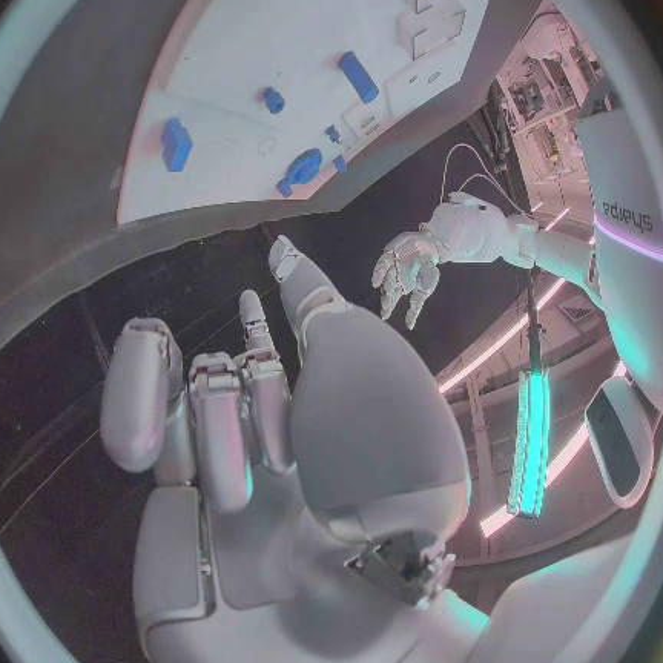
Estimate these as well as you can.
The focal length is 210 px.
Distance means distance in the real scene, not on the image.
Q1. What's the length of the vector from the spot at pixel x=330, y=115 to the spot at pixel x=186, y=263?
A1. roughly 75 cm

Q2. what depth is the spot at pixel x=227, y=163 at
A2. Roughly 17 cm.

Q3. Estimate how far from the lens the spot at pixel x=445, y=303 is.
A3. The spot at pixel x=445, y=303 sits about 116 cm away.

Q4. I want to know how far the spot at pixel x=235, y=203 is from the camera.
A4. The depth is 25 cm.

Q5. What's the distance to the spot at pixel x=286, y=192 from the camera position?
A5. Close to 29 cm.

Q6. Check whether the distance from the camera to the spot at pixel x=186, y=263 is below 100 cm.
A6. yes

